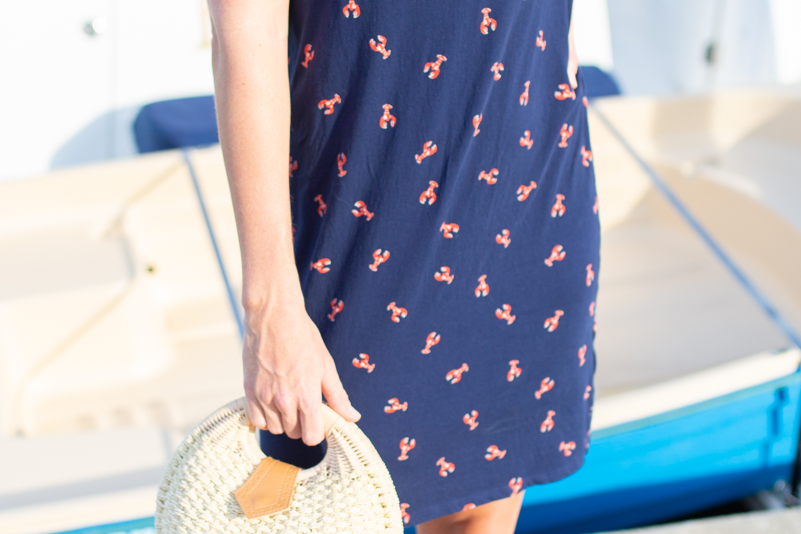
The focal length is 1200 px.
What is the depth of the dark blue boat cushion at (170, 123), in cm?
303.5
